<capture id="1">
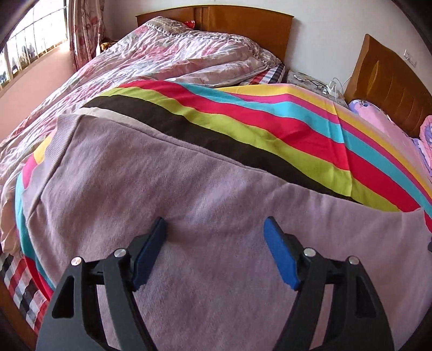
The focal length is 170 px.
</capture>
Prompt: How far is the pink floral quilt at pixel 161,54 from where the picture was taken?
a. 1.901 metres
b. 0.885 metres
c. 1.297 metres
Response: b

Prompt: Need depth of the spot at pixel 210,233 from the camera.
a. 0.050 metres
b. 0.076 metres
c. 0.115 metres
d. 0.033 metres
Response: c

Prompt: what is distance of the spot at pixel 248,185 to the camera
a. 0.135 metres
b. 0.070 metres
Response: a

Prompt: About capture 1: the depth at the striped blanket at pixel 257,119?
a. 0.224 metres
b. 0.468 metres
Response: a

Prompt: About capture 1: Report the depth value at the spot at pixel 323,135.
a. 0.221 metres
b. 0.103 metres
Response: a

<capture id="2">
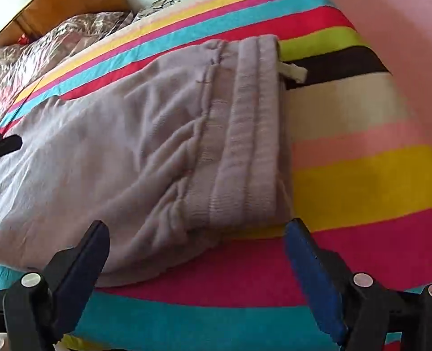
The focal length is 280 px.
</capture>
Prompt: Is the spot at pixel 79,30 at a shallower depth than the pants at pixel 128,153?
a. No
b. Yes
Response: a

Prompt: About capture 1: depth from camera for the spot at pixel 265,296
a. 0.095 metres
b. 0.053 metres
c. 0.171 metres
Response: a

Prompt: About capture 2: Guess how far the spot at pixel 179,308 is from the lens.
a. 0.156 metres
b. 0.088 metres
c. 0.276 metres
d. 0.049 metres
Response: a

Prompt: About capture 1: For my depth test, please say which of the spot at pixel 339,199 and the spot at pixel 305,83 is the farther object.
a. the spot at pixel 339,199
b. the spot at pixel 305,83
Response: b

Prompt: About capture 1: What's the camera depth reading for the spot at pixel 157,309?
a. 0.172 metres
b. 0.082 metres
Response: b

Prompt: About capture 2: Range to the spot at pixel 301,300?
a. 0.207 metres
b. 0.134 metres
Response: b

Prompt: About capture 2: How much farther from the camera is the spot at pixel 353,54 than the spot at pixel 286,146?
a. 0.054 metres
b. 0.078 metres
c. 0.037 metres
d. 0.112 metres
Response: c

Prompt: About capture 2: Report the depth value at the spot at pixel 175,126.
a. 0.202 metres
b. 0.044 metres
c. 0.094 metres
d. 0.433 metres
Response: a

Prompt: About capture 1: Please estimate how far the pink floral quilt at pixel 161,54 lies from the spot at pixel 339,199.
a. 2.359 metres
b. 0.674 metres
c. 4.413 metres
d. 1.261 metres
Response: d

